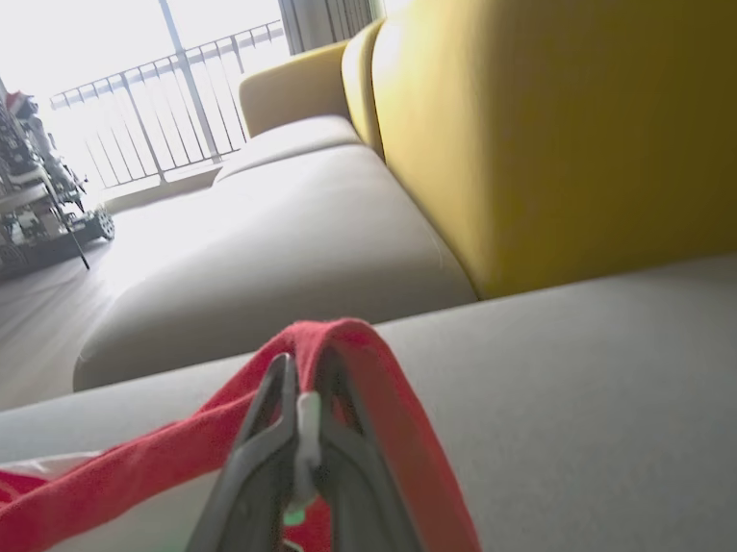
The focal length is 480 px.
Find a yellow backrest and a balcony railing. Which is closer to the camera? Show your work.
Yellow backrest: at (592, 67), depth ~ 40.7 cm
Balcony railing: at (147, 122), depth ~ 348.7 cm
Depths: 40.7 < 348.7
Closer: yellow backrest
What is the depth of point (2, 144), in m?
2.498
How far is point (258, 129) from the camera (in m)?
2.573
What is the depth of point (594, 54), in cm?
40.2
